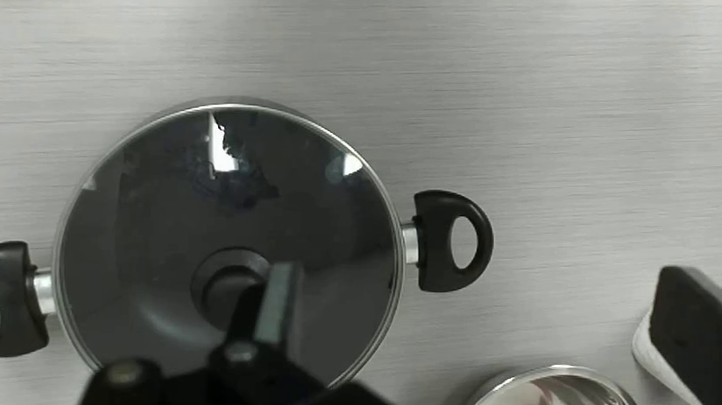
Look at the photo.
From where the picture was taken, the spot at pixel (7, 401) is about 58 cm away.
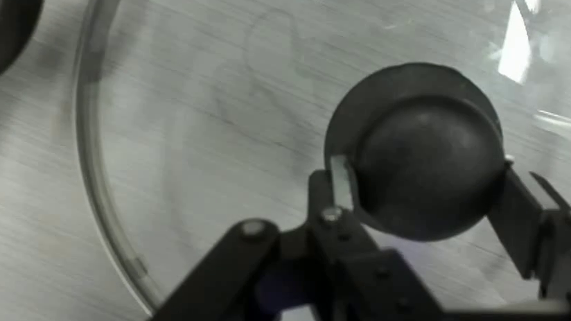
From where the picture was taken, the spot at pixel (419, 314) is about 9 cm away.
